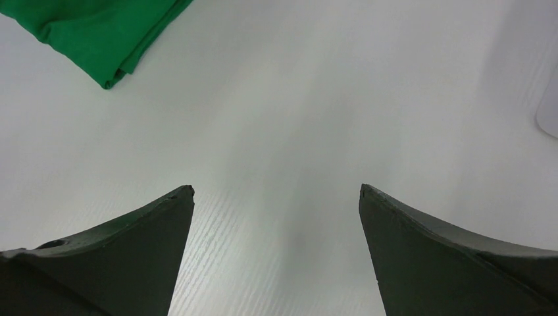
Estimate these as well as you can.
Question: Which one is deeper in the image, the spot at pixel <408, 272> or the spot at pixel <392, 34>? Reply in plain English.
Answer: Of the pair the spot at pixel <392, 34> and the spot at pixel <408, 272>, the one farther out is the spot at pixel <392, 34>.

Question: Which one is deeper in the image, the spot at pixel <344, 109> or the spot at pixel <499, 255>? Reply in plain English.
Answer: Of the pair the spot at pixel <499, 255> and the spot at pixel <344, 109>, the one farther out is the spot at pixel <344, 109>.

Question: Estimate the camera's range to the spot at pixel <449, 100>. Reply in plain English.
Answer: The distance between the lens and the spot at pixel <449, 100> is 26.2 centimetres.

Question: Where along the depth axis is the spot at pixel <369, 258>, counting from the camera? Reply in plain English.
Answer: Along the camera's viewing axis, the spot at pixel <369, 258> is 23.1 centimetres out.

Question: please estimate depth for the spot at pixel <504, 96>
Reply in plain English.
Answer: From the look of it, the spot at pixel <504, 96> is 25.7 centimetres from the camera.

